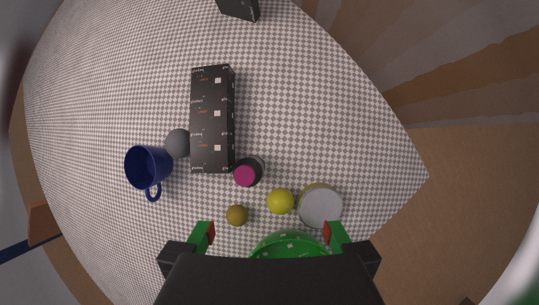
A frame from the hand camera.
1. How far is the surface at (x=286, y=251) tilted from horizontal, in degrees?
0
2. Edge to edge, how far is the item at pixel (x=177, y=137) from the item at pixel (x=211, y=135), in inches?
0.2
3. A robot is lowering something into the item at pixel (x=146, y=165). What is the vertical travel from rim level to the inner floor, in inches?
2.6
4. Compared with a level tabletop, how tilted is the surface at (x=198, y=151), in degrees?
0
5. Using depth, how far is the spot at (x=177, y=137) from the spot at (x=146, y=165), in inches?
5.2
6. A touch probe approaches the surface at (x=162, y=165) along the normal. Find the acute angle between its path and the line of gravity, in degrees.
86
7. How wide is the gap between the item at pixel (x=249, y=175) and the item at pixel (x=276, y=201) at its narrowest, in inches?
1.2
